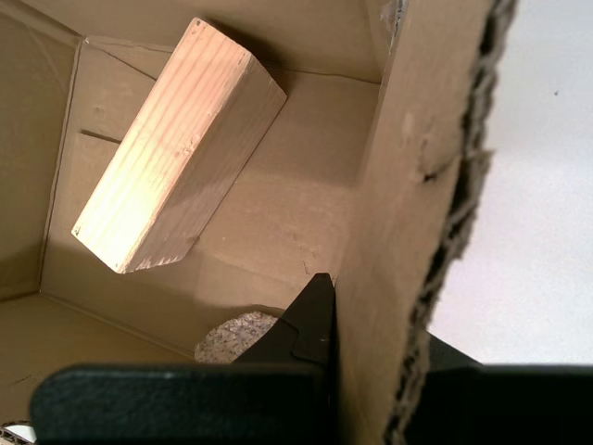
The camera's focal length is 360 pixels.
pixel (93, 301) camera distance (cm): 26
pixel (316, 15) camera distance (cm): 14
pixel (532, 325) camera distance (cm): 19
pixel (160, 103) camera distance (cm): 17
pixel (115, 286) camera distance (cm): 25
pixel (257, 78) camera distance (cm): 17
